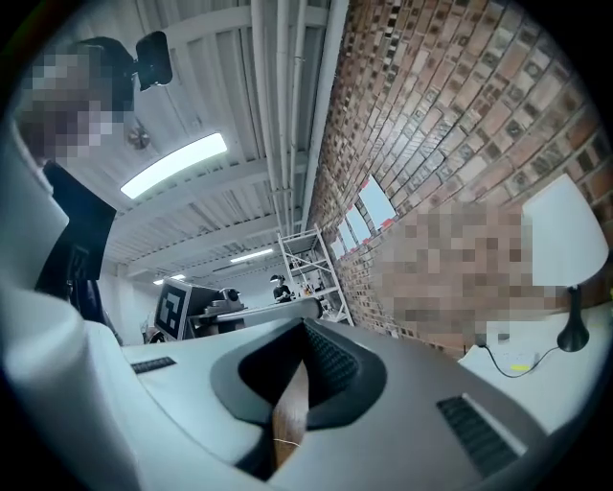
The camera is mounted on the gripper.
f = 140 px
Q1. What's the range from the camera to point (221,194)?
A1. Close to 84.5 inches.

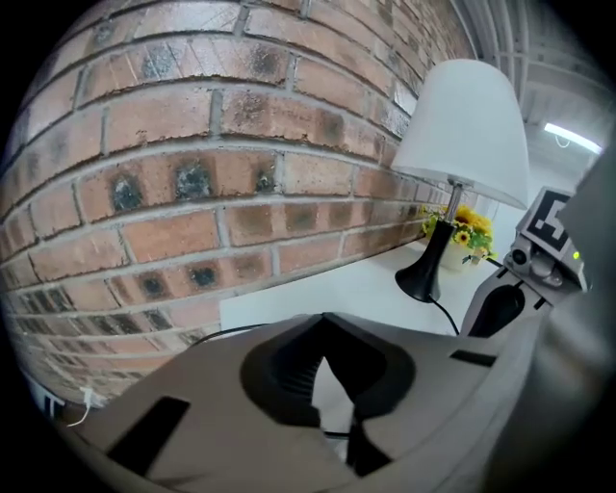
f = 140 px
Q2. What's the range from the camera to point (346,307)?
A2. Close to 7.7 inches.

